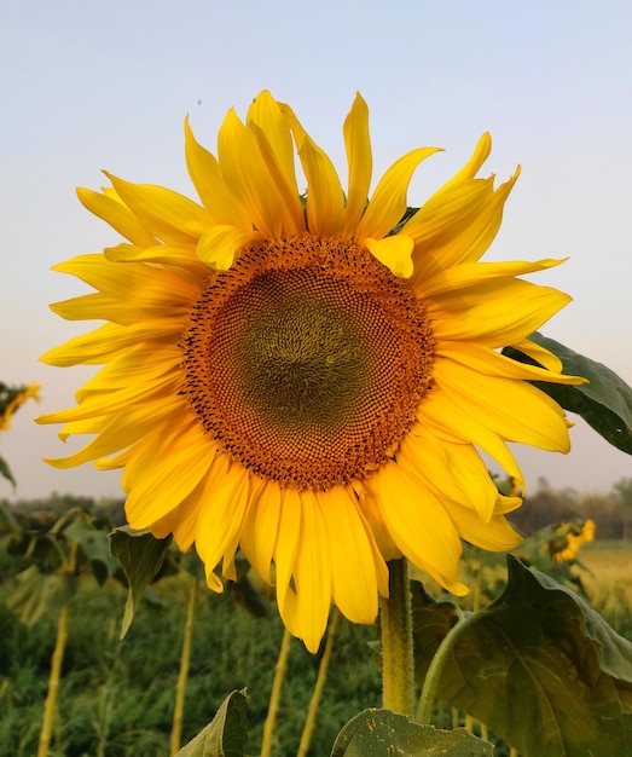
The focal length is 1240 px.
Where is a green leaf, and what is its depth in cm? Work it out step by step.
Pixel: (137, 564)
Endpoints: (122, 637), (140, 531)
Apparent size = √((140 - 122)² + (637 - 531)²) = 108 px
Physical size ≈ 5.2 cm
Distance = focal length · physical size / apparent size = 1240 · 5.2 / 108 = 59.7 cm
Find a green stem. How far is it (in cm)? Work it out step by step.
Pixel: (396, 641)
Endpoints: (396, 560), (399, 712)
Apparent size = √((399 - 396)² + (712 - 560)²) = 152 px
Physical size ≈ 6.8 cm
Distance = focal length · physical size / apparent size = 1240 · 6.8 / 152 = 55.5 cm
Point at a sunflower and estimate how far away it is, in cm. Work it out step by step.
Pixel: (311, 363)
Endpoints: (108, 174), (509, 547)
Apparent size = √((509 - 108)² + (547 - 174)²) = 548 px
Physical size ≈ 24.7 cm
Distance = focal length · physical size / apparent size = 1240 · 24.7 / 548 = 55.9 cm
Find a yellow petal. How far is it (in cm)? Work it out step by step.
Pixel: (312, 573)
Endpoints: (311, 490), (314, 653)
Apparent size = √((314 - 311)² + (653 - 490)²) = 163 px
Physical size ≈ 7.4 cm
Distance = focal length · physical size / apparent size = 1240 · 7.4 / 163 = 56.3 cm
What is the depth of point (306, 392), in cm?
58.6
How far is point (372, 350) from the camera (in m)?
0.570
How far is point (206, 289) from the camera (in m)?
0.573
